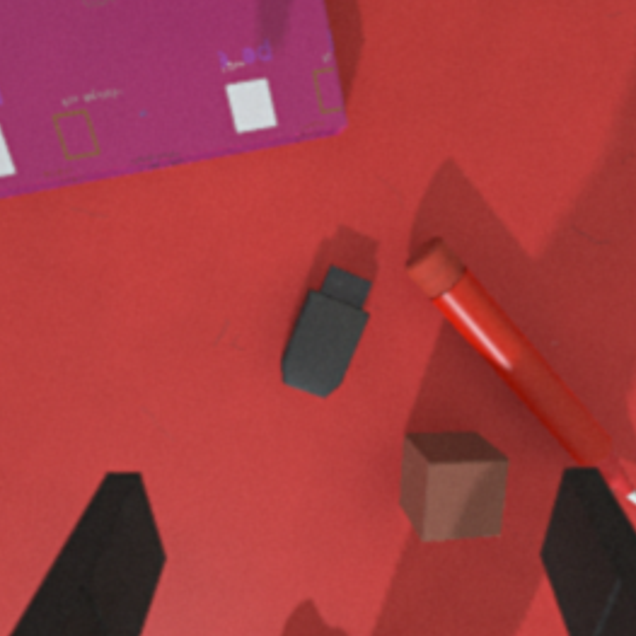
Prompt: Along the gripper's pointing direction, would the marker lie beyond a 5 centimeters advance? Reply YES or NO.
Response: YES

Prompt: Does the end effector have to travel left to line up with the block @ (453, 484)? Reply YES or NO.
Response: NO

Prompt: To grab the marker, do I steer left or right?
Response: right

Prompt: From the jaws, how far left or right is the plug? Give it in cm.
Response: left: 0.8 centimeters

